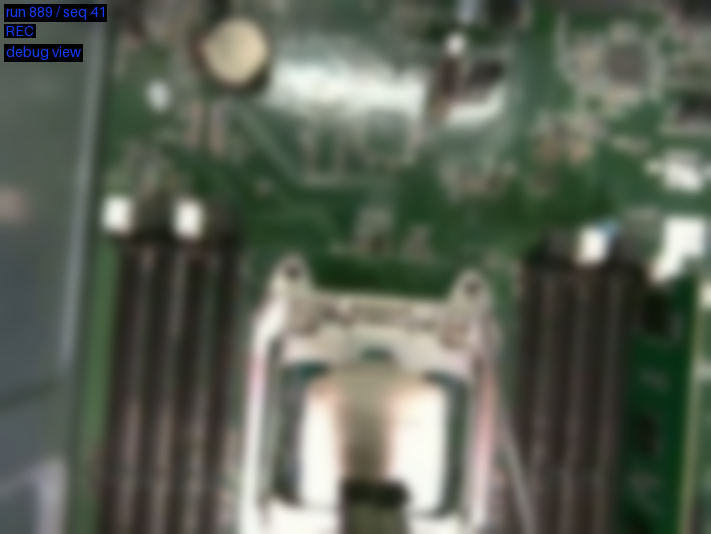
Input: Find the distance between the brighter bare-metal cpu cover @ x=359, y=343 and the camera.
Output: Around 0.17 meters.
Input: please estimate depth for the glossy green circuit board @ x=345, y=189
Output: It's roughly 0.18 meters from the lens.
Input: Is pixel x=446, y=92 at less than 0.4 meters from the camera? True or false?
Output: True
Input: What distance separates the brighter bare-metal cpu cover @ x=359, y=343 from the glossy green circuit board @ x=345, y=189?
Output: roughly 0.05 meters
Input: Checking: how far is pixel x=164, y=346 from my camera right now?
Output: About 0.17 meters.
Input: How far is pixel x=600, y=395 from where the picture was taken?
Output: About 0.17 meters.
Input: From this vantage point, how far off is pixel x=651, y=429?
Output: I'd estimate 0.16 meters.
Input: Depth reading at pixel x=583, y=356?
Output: Its depth is about 0.17 meters.
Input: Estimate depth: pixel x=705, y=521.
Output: The camera is 0.18 meters from pixel x=705, y=521.
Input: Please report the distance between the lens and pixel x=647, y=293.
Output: Its depth is about 0.17 meters.
